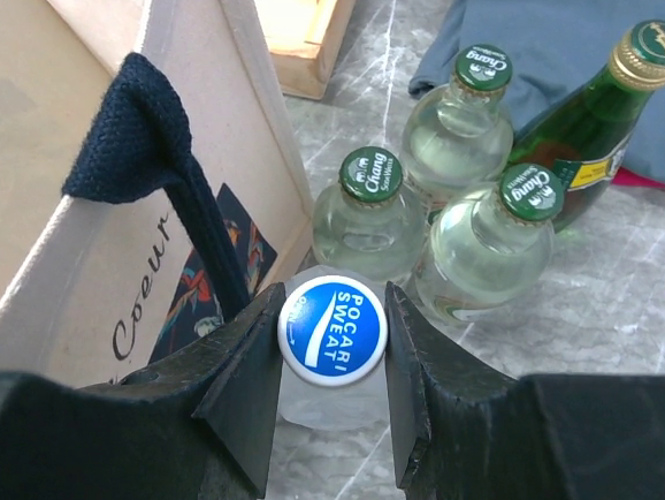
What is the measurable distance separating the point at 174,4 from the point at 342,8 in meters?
0.30

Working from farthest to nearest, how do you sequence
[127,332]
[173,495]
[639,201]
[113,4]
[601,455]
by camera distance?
[639,201]
[113,4]
[127,332]
[173,495]
[601,455]

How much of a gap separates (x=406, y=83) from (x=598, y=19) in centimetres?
16.0

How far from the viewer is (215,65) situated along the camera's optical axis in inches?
6.55

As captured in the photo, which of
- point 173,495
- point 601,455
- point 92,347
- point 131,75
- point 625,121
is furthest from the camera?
point 625,121

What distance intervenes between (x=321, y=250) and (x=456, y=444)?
0.20 metres

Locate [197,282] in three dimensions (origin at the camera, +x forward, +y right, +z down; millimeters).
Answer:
(209, -62, 15)

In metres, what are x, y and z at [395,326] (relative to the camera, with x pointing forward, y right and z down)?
(0.109, 0.015, 0.018)

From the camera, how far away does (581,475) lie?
2.9 cm

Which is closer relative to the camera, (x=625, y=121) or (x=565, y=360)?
(x=625, y=121)

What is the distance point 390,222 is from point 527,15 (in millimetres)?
260

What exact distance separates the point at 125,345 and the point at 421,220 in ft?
0.50

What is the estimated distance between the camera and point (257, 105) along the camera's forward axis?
21.2 centimetres

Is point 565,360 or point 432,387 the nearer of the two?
point 432,387

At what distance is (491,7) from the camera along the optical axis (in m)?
0.36

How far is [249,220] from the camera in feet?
0.81

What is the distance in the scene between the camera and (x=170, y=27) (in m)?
0.13

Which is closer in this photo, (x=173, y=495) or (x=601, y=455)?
(x=601, y=455)

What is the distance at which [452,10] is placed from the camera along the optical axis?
39.5 cm

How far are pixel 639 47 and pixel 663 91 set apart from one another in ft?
0.64

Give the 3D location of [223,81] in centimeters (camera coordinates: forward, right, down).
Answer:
(17.6, -4.2, -6.6)

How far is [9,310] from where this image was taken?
0.301 feet

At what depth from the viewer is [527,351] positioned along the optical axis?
0.33 m
